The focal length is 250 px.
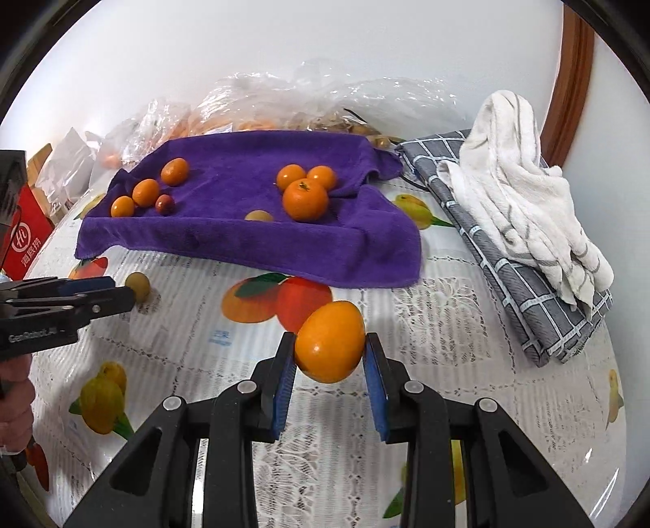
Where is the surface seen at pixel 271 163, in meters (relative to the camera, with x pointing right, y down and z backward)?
(-0.078, -0.150, -0.304)

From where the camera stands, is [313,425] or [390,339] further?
[390,339]

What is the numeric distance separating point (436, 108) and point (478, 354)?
320 mm

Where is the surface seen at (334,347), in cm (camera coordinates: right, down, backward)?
(0.2, 3.0, -10.2)

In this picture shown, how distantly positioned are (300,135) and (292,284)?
23.1 centimetres

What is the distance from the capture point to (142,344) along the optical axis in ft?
0.489

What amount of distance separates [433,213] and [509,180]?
0.320ft

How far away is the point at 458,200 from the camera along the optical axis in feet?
0.732

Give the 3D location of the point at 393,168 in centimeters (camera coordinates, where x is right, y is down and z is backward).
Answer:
(8.5, -14.4, -30.5)

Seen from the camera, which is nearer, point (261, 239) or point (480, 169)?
point (261, 239)

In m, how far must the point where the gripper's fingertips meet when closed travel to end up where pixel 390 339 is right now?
0.055

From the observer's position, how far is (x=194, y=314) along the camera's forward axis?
6.70 inches

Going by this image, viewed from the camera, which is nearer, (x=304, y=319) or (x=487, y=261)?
(x=304, y=319)

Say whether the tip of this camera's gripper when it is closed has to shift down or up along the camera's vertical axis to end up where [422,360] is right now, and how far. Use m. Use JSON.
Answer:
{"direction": "down", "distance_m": 0.021}

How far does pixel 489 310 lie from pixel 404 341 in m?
0.086

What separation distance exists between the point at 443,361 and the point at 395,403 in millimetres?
102

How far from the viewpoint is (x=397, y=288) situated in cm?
19.1

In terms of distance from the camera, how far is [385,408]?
7.1 centimetres

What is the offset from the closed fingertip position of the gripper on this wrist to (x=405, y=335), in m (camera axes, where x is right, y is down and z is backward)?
(0.052, 0.005, -0.038)

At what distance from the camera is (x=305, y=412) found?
0.438ft

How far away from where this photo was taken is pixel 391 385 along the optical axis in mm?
80

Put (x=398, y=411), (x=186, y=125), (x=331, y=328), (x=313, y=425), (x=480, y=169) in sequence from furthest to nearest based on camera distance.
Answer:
1. (x=186, y=125)
2. (x=480, y=169)
3. (x=313, y=425)
4. (x=331, y=328)
5. (x=398, y=411)

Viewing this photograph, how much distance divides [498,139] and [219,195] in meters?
0.321

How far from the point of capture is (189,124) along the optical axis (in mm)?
331

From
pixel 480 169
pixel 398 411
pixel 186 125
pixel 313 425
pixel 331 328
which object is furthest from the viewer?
pixel 186 125

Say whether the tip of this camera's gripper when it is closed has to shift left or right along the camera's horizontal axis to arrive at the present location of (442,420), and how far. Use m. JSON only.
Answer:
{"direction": "right", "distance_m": 0.032}

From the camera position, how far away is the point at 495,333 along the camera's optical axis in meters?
0.165
